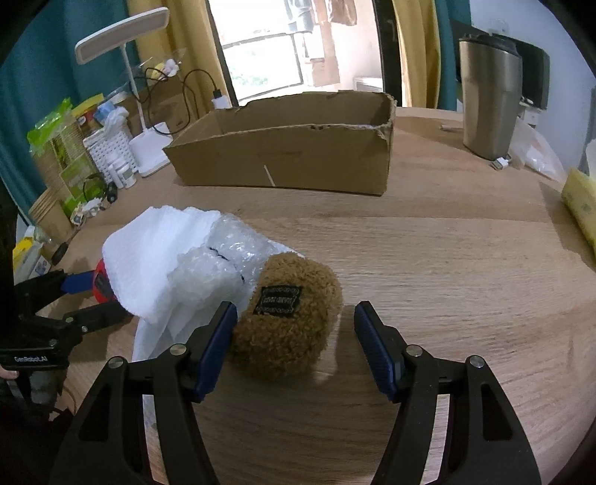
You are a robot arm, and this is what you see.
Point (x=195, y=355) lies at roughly 7.2 cm from the camera.
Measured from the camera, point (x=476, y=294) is 11.1 cm away.
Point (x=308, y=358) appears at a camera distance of 9.4 cm.
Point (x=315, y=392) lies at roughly 10.0 cm from the camera.
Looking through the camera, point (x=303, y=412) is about 9.4 cm away.
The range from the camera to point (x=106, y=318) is 12.3 cm.
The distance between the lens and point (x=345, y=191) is 20.6 cm.
